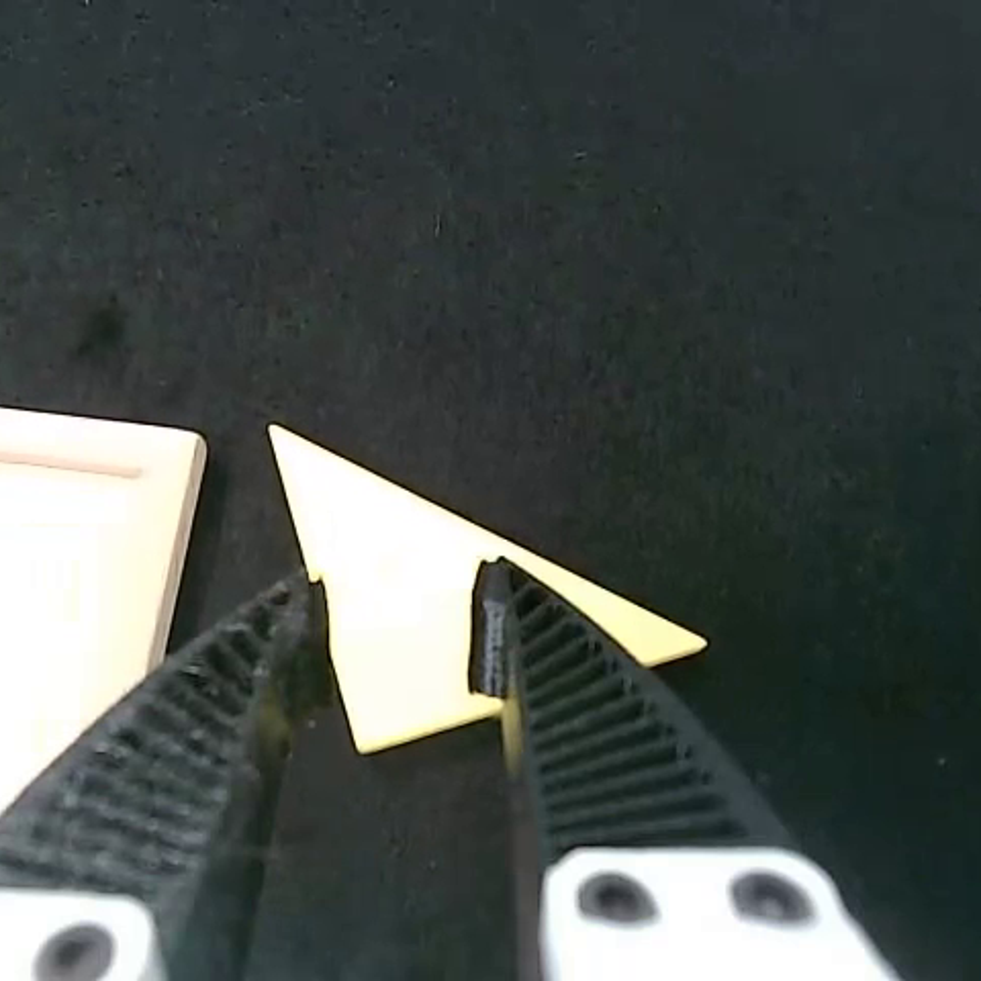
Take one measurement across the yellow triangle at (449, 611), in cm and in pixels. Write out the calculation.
True size: about 4.8 cm
Edge pixels: (381, 749), (489, 532)
Apparent size = sqrt((489 - 381)^2 + (749 - 532)^2) = 242 px
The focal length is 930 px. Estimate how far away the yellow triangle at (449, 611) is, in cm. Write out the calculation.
Distance from the camera = focal length * true size / apparent size = 930 * 4.8 / 242 = 18.4 cm
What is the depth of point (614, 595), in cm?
18.6
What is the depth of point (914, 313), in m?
0.212
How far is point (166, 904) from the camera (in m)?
0.079
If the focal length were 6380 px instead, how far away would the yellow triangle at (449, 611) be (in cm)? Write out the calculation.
Distance from the camera = focal length * true size / apparent size = 6380 * 4.8 / 242 = 126.5 cm
